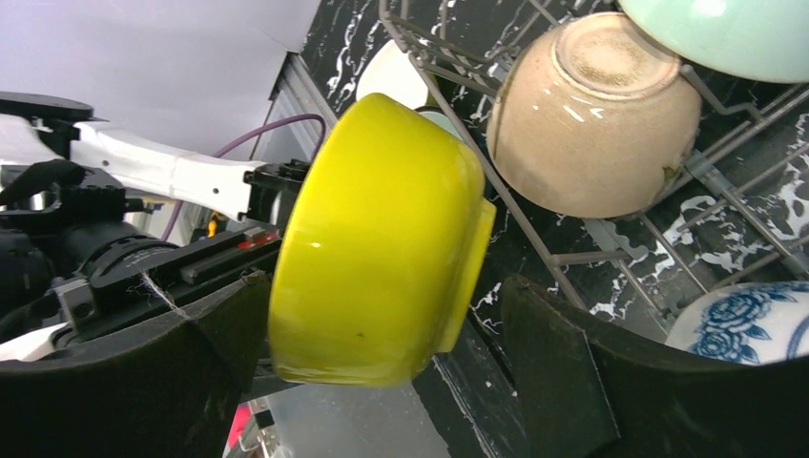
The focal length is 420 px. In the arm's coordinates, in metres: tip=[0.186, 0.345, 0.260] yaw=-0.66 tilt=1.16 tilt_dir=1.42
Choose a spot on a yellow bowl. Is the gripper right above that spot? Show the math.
Yellow bowl: at (388, 233)
Where the gripper would land: (626, 267)
Error right in the picture ≈ 0.031 m (measured in the arm's xy plane; from this camera angle, the point appears left of the landing spot)
Error up in the picture ≈ 0.015 m
Picture right, in the arm's axes = (cos(yaw), sin(yaw)) = (cos(-0.66), sin(-0.66)) = (0.790, -0.613)
Picture up, in the arm's axes = (-sin(yaw), cos(yaw)) = (0.613, 0.790)
Move = error right × picture right + error up × picture up = 0.031 × (0.790, -0.613) + 0.015 × (0.613, 0.790) = (0.034, -0.007) m
Goal = tip + move = (0.186, 0.345) + (0.034, -0.007) = (0.220, 0.338) m
Distance to move = √(0.034² + (-0.007)²) = 0.035 m
Lined up (within 0.02 m)? 0.035 ≥ 0.02, so no
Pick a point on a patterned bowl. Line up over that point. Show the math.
Patterned bowl: at (742, 324)
Where the gripper would land: (626, 267)
Error right in the picture ≈ 0.087 m
Error up in the picture ≈ -0.019 m
Picture right, in the arm's axes = (cos(yaw), sin(yaw)) = (cos(-0.66), sin(-0.66)) = (0.790, -0.613)
Picture up, in the arm's axes = (-sin(yaw), cos(yaw)) = (0.613, 0.790)
Move = error right × picture right + error up × picture up = 0.087 × (0.790, -0.613) + (-0.019) × (0.613, 0.790) = (0.057, -0.068) m
Goal = tip + move = (0.186, 0.345) + (0.057, -0.068) = (0.243, 0.277) m
Distance to move = √(0.057² + (-0.068)²) = 0.089 m
Lined up before the move (within 0.02 m)? 0.089 ≥ 0.02, so no
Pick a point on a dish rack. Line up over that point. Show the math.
Dish rack: at (456, 57)
Where the gripper would land: (626, 267)
Error right in the picture ≈ -0.093 m
Error up in the picture ≈ 0.169 m
Picture right, in the arm's axes = (cos(yaw), sin(yaw)) = (cos(-0.66), sin(-0.66)) = (0.790, -0.613)
Picture up, in the arm's axes = (-sin(yaw), cos(yaw)) = (0.613, 0.790)
Move = error right × picture right + error up × picture up = -0.093 × (0.790, -0.613) + 0.169 × (0.613, 0.790) = (0.030, 0.191) m
Goal = tip + move = (0.186, 0.345) + (0.030, 0.191) = (0.216, 0.536) m
Distance to move = √(0.030² + 0.191²) = 0.193 m
Lined up before the move (within 0.02 m)? 0.193 ≥ 0.02, so no
